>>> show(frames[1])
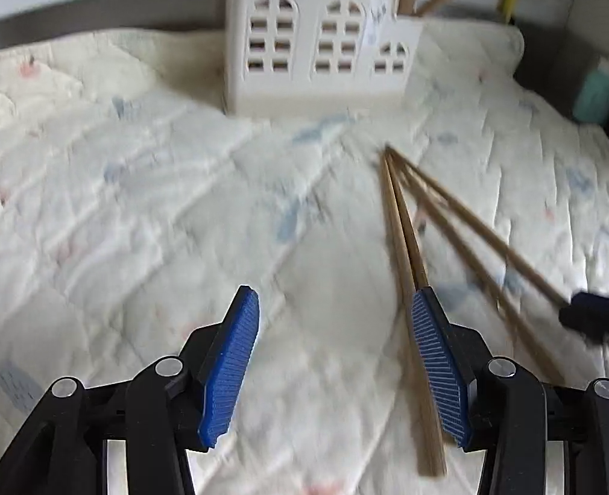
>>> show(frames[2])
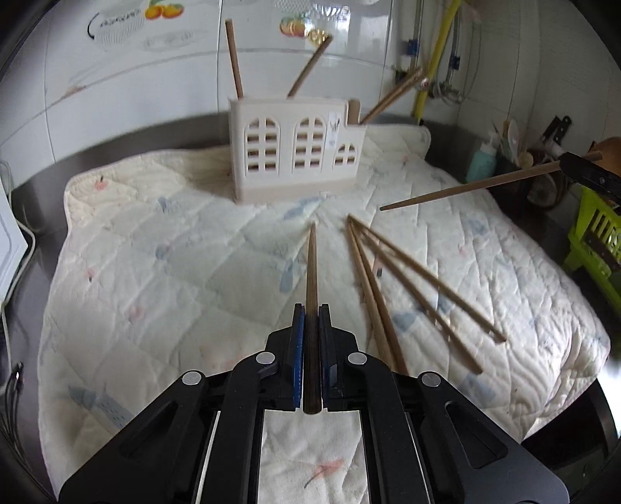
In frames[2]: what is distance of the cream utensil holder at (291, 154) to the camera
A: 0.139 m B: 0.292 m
B

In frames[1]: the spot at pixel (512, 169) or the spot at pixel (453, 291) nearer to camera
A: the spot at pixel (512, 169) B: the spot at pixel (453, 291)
B

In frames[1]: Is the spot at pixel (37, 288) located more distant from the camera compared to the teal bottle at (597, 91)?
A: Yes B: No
B

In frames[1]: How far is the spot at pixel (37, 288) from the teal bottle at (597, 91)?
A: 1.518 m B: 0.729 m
B

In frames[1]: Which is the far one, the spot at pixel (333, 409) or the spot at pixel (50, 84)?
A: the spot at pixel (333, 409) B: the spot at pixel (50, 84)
B

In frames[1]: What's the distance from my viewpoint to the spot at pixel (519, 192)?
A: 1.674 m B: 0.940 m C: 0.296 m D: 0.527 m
C

